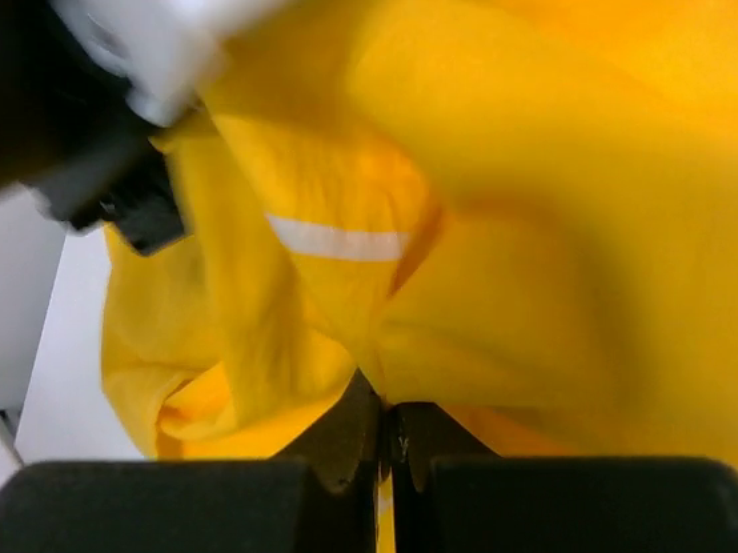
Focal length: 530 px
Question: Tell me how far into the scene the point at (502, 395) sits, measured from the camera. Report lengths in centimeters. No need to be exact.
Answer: Its depth is about 12 centimeters.

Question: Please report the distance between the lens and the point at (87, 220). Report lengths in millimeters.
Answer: I'd say 160 millimeters.

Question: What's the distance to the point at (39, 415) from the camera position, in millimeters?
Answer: 556 millimeters from the camera.

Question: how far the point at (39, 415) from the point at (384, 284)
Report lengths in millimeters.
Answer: Just about 576 millimeters.

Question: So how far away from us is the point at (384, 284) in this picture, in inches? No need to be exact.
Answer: It's roughly 5 inches from the lens.

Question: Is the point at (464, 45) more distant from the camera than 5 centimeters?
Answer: Yep

